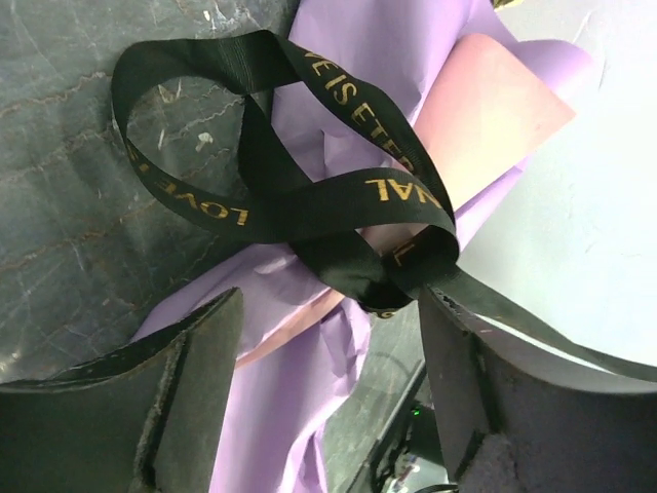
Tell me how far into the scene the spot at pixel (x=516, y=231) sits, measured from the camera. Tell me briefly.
Looks like 65.5 cm.
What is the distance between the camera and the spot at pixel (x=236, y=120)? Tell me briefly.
Somewhere near 19.4 cm.
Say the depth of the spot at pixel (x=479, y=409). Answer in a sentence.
The spot at pixel (x=479, y=409) sits about 8.9 cm away.
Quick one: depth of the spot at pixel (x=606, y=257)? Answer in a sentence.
The spot at pixel (x=606, y=257) sits about 60.7 cm away.
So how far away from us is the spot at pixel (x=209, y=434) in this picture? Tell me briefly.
Roughly 11.1 cm from the viewpoint.
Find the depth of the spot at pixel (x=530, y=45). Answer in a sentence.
I'd say 19.1 cm.
